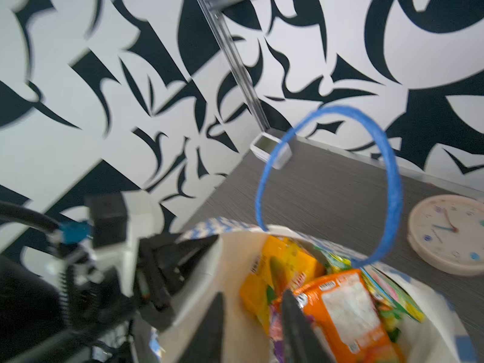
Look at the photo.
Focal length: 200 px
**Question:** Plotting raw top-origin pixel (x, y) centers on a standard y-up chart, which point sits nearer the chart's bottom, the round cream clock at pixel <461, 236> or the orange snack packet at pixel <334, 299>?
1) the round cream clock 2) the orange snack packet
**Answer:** 1)

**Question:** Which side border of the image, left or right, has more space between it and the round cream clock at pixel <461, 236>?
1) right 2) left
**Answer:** 2)

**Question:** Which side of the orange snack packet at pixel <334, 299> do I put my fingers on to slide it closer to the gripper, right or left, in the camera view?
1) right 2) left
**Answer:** 1)

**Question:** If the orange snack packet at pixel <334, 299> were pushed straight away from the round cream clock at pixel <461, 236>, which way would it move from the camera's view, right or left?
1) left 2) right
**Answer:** 1)

